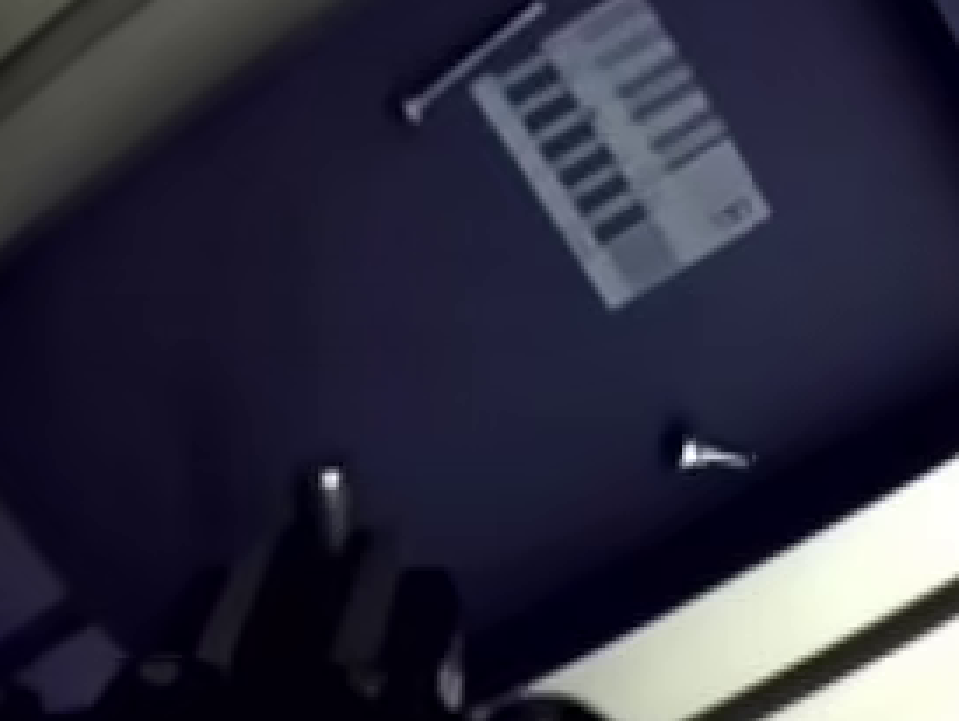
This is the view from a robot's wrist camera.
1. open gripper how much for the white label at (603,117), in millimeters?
36 millimeters
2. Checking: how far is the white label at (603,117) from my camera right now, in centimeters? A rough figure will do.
24 centimeters
